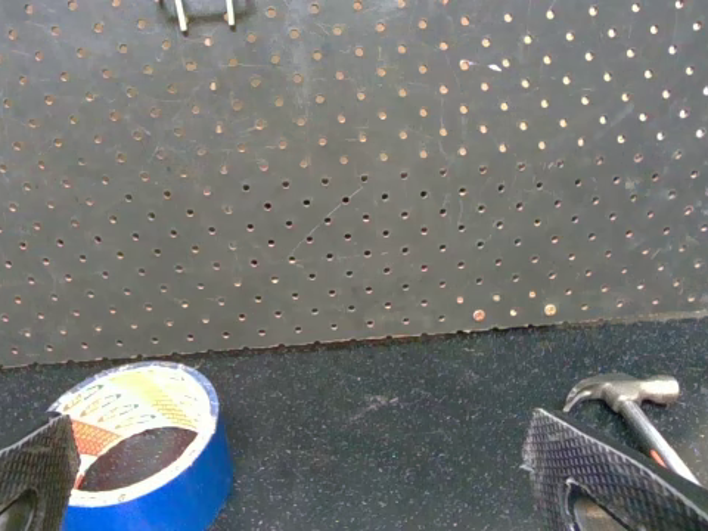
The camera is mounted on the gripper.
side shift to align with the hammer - right: 7.0 in
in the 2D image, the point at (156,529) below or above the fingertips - below
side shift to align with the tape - left: 3.5 in
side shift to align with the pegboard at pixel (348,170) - right: 1.0 in
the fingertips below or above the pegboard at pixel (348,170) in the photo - below
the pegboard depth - 12.2 in
